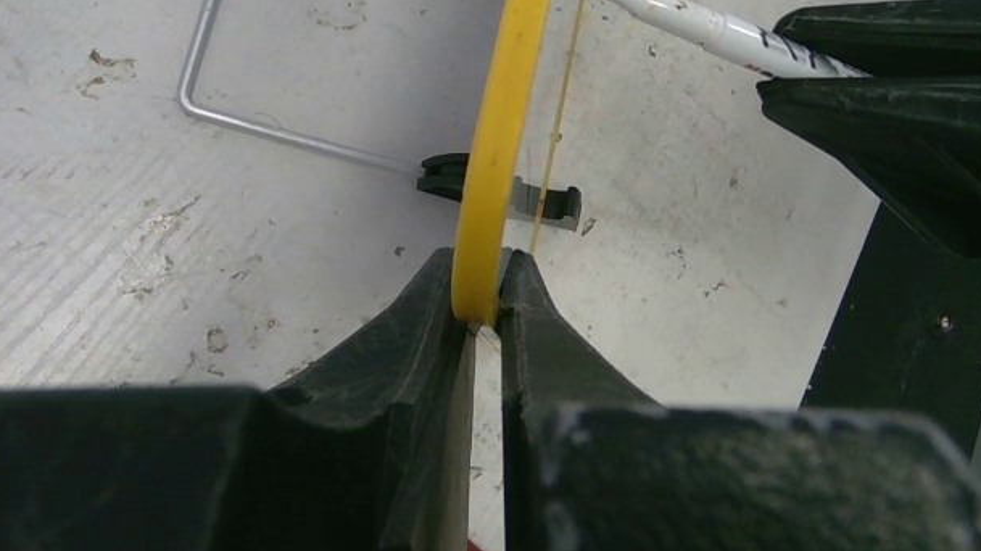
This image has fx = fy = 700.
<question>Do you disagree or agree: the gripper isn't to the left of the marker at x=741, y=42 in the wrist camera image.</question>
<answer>disagree</answer>
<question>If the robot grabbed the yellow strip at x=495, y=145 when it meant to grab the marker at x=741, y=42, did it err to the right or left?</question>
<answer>left</answer>
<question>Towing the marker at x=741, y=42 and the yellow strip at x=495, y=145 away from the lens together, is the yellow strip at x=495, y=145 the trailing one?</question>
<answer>yes</answer>
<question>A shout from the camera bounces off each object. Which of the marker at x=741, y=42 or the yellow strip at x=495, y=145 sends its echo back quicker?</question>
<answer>the yellow strip</answer>
